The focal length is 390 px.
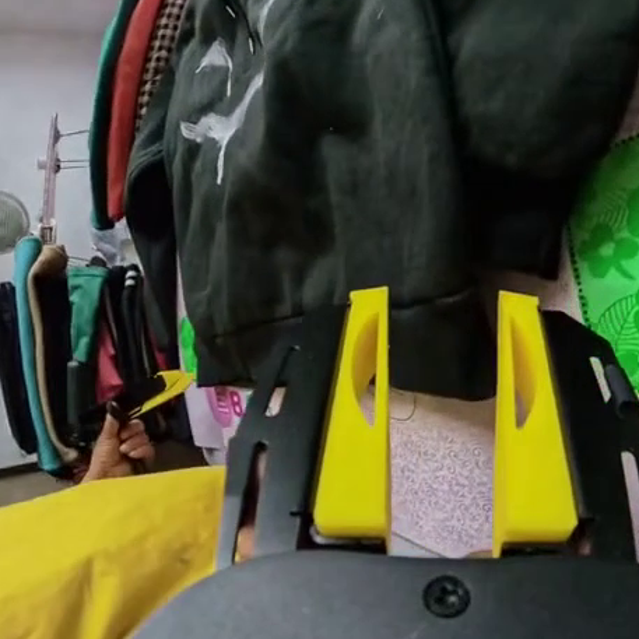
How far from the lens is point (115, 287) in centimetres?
88.9

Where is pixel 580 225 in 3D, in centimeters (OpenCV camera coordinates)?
(13.4, -4.9, 16.6)

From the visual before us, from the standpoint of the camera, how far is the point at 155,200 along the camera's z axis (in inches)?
28.04

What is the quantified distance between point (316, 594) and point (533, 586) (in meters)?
0.030

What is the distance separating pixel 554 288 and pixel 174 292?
733mm

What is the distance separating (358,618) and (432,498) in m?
0.255

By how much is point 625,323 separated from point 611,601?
164 mm

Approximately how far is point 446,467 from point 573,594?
23.3 cm

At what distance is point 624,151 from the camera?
140 millimetres

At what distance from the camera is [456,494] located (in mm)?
250

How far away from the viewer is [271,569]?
0.173 ft

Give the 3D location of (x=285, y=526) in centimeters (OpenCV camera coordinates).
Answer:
(-0.8, 3.6, 6.5)

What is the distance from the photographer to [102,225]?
2.956 ft

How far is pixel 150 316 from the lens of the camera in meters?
0.864

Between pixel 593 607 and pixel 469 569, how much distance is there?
0.061ft

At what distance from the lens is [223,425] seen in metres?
0.683

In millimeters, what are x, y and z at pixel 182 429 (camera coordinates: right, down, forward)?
(-318, 244, 865)

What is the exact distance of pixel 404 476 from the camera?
29.0 centimetres
